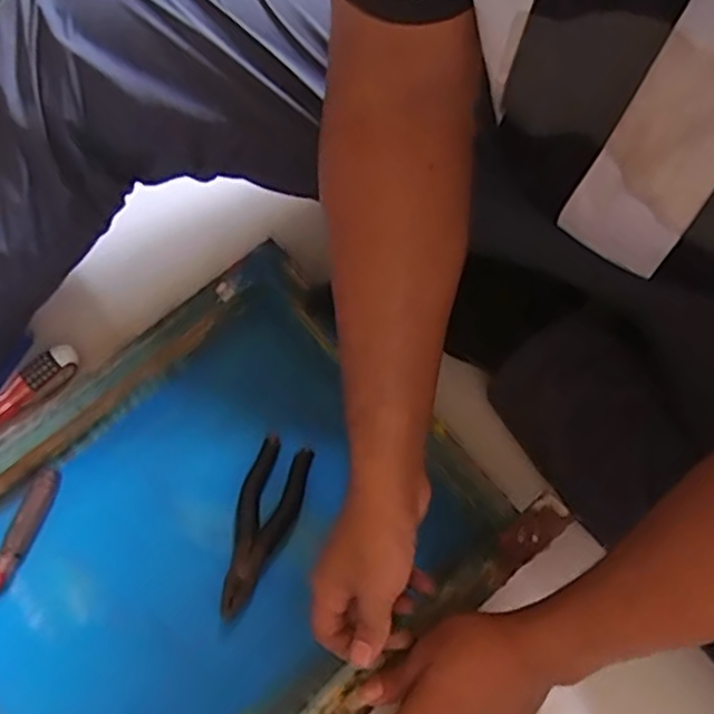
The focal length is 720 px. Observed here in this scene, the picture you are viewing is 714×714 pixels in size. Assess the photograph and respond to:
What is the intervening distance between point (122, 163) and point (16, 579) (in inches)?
13.43

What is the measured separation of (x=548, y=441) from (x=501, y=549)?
9.3 centimetres

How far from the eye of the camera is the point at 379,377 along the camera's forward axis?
45.4 cm

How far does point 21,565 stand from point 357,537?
299 mm

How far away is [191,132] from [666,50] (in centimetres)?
32.7

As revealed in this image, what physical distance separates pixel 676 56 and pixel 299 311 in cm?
36.8

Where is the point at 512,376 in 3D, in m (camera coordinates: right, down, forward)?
(0.128, 0.016, 0.590)

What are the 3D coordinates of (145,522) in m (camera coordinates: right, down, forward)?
(-0.176, 0.138, 0.594)

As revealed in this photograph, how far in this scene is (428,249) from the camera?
0.43m

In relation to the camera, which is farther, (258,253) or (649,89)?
(258,253)

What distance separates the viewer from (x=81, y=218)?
1.820 ft

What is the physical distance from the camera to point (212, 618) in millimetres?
576

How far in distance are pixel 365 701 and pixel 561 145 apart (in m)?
0.40

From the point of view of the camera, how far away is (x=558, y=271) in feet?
1.87

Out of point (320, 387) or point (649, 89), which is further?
point (320, 387)

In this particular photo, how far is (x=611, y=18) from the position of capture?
1.047 feet

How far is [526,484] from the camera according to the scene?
2.029ft

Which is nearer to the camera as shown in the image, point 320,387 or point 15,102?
point 15,102

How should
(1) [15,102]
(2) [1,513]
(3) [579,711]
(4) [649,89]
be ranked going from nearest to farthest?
(4) [649,89], (1) [15,102], (3) [579,711], (2) [1,513]

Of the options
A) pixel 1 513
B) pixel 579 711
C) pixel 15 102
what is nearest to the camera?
pixel 15 102

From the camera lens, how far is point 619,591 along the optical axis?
41.0 cm

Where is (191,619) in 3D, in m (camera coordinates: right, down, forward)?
(-0.133, 0.211, 0.575)

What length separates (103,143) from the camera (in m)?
0.52
